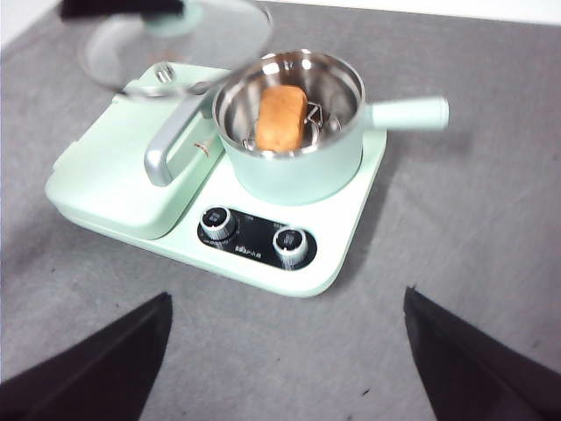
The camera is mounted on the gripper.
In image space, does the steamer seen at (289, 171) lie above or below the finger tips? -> Above
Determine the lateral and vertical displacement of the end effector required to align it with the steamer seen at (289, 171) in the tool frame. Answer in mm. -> Right: 2 millimeters, then down: 32 millimeters
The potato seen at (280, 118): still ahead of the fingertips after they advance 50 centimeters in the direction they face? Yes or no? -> No
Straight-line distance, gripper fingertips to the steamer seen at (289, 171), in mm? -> 266 millimeters
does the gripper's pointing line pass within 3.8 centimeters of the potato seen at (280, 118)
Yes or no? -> Yes
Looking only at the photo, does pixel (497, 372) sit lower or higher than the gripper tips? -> Lower
